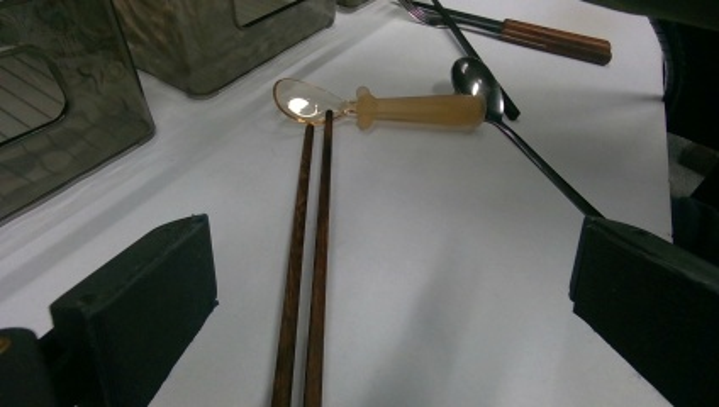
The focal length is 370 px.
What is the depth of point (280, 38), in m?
0.251
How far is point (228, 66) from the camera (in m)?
0.221
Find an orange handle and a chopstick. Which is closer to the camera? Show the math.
Orange handle: at (585, 48), depth ≈ 31.9 cm
Chopstick: at (316, 343), depth ≈ 13.7 cm
Depths: 13.7 < 31.9
Closer: chopstick
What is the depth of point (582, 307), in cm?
8.4
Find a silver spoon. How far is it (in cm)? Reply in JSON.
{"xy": [472, 78], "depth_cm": 24.4}
